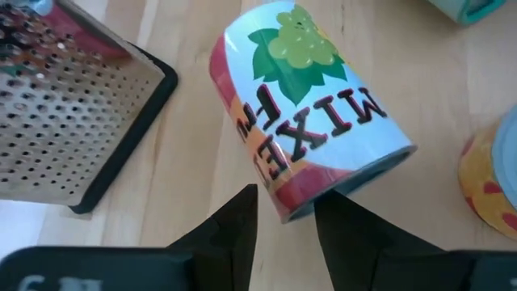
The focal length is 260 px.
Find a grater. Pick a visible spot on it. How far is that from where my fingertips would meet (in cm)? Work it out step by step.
Where the fingertips would meet: at (284, 194), depth: about 11.0 cm
Grater: at (86, 89), depth: about 15.2 cm
Forward = object depth - fingertip depth = 15.2 - 11.0 = 4.2 cm
Right of the fingertips: about -11.2 cm
Down from the fingertips: about -5.4 cm
Straight-line distance = sqrt(forward^2 + right^2 + down^2) = sqrt(4.2^2 + (-11.2)^2 + (-5.4)^2) = 13.1 cm
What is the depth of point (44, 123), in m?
0.14
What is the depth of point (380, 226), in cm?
6.8
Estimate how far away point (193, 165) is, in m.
0.18
